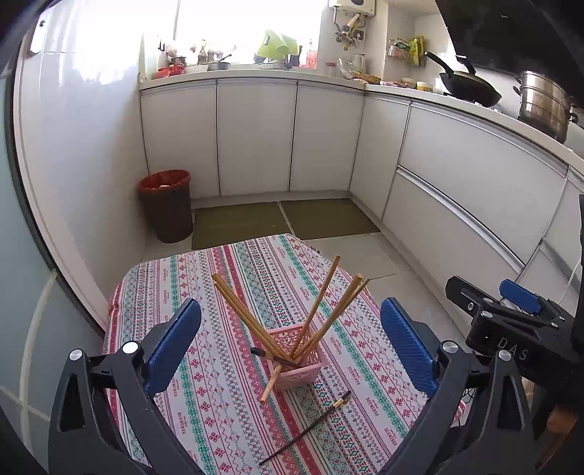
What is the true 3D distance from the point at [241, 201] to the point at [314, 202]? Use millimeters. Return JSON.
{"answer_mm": 446}
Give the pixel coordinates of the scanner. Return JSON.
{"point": null}
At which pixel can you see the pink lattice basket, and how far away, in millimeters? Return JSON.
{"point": [299, 373], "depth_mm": 262}
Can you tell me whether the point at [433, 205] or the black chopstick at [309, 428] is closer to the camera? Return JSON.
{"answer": "black chopstick at [309, 428]"}
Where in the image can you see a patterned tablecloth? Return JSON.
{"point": [219, 384]}
